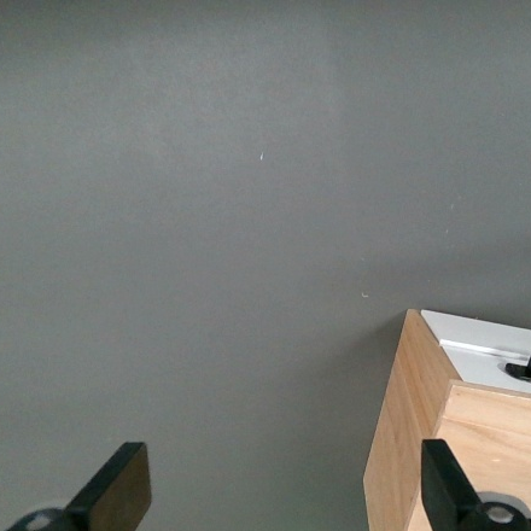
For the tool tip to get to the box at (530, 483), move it 0.197 m right, 0.123 m down and 0.231 m forward.
